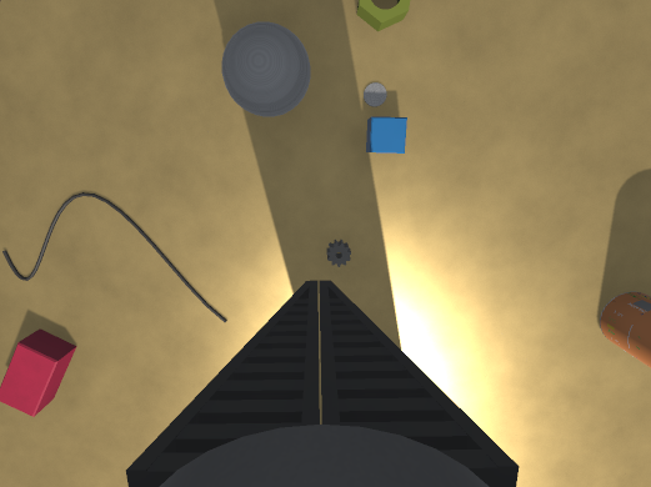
Input: What's the left-right separation from the fingertips to the ball (centimetres)?
Output: Left: 3.4 centimetres.
Input: Relative to the gripper, where exactly is the cube at 386,135: left/right, above/below, ahead/behind (centimetres)?
Output: Right: 5.5 centimetres, up: 6.3 centimetres and forward: 15.7 centimetres.
Input: Fingertips to the gear, what's the distance (centimetres)?
Output: Approximately 17.8 centimetres.
Input: How would the gripper need to translate, in its own coordinates, for its tips to touch the coin (centimetres)?
Output: Right: 4.9 centimetres, up: 9.7 centimetres and forward: 18.5 centimetres.
Input: Closer to the TCP: point 459,23 or the block at 35,372?
Output: Point 459,23.
Input: Say how the jaws should travel, in their own frame, to arrive at point 427,341. Use centimetres.
Output: Right: 10.7 centimetres, down: 13.2 centimetres and forward: 17.4 centimetres.
